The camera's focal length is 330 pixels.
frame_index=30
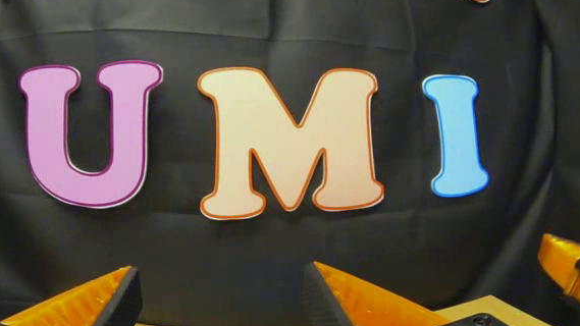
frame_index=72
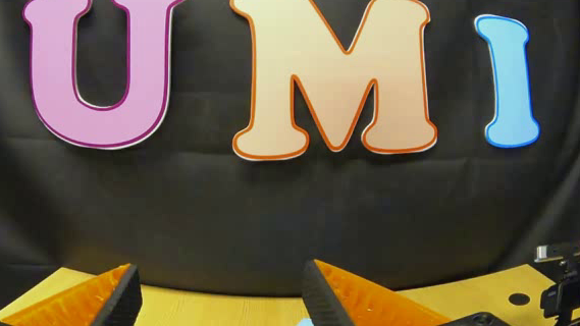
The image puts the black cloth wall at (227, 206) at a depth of 0.508 metres.
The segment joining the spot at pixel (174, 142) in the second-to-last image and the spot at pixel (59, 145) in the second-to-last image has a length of 0.227 metres.
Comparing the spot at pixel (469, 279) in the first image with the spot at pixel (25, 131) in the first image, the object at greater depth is the spot at pixel (469, 279) in the first image.
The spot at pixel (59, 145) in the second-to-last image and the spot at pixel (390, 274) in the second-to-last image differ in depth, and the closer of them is the spot at pixel (59, 145) in the second-to-last image.
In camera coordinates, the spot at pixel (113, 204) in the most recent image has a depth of 0.484 metres.
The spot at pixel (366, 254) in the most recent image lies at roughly 0.563 metres from the camera.
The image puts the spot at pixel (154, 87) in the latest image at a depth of 0.434 metres.
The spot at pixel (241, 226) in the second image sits 0.522 metres from the camera.
